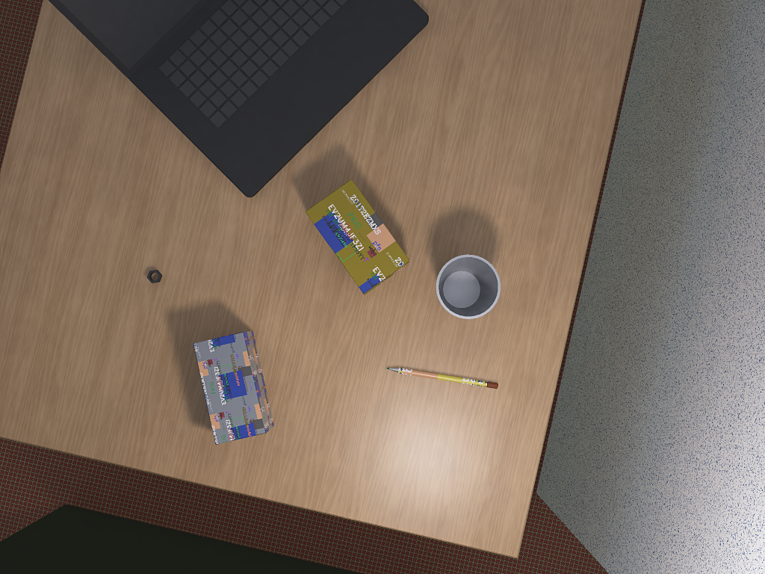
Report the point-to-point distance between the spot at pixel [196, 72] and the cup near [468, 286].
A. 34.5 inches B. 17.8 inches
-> B.
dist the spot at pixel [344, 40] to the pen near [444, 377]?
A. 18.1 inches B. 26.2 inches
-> A.
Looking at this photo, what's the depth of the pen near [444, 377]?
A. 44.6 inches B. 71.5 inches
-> A.
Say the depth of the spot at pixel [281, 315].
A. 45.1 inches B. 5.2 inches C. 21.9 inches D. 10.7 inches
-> A.
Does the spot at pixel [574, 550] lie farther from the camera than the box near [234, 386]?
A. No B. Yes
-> B.
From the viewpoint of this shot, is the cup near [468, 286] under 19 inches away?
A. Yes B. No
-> B.
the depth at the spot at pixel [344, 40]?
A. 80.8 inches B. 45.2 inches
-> B.
